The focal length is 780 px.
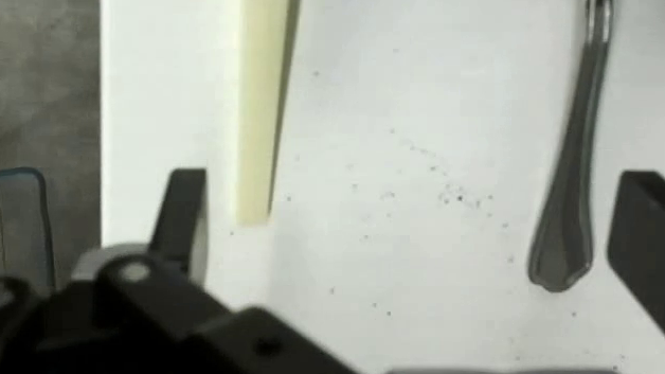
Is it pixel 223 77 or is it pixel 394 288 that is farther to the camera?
pixel 394 288

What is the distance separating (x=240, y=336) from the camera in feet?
0.311

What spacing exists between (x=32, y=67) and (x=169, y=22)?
1.021 meters

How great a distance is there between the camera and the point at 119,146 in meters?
0.217

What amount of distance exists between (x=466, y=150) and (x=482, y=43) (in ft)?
0.120

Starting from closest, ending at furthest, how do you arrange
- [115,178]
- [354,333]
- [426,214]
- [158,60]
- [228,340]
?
[228,340], [158,60], [115,178], [426,214], [354,333]

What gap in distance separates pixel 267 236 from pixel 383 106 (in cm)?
5.8

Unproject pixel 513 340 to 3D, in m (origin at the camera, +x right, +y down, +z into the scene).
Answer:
(0.066, 0.057, 0.302)

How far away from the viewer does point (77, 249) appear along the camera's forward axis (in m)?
1.351

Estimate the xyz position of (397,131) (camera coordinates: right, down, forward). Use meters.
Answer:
(0.019, -0.017, 0.232)

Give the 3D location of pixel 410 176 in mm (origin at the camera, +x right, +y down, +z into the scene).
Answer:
(24, -4, 244)

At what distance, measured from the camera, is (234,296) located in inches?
10.34

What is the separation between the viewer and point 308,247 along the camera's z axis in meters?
0.255

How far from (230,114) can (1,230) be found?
1.214 meters

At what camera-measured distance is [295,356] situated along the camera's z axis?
9.2cm

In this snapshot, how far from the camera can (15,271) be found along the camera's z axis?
4.467ft

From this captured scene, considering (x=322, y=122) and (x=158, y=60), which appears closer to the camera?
(x=158, y=60)

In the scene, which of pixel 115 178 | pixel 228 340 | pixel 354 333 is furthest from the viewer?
pixel 354 333

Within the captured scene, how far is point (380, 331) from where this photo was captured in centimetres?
28.6

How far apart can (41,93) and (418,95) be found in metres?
1.047

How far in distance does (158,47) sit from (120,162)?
0.130 feet

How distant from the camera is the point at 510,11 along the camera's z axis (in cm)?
21.3

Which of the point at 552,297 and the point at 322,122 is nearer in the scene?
the point at 322,122
